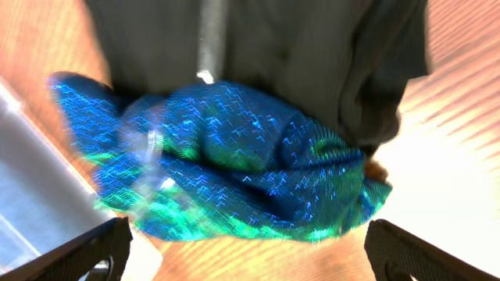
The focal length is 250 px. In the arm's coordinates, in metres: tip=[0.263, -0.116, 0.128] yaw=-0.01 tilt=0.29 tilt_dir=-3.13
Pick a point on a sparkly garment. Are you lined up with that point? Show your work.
Sparkly garment: at (287, 187)
Where the gripper would land: (286, 136)
Gap right in the picture ≈ 0.006 m
Gap up in the picture ≈ -0.025 m
Picture right, in the arm's axes = (cos(yaw), sin(yaw)) = (cos(-0.01), sin(-0.01)) = (1.000, -0.010)
Picture up, in the arm's axes = (-sin(yaw), cos(yaw)) = (0.010, 1.000)
Move = gap right × picture right + gap up × picture up = 0.006 × (1.000, -0.010) + (-0.025) × (0.010, 1.000) = (0.006, -0.025) m
Goal = tip + move = (0.263, -0.116) + (0.006, -0.025) = (0.269, -0.141) m
Distance to move = √(0.006² + (-0.025)²) = 0.026 m
Lined up (within 0.02 m)? 0.026 ≥ 0.02, so no
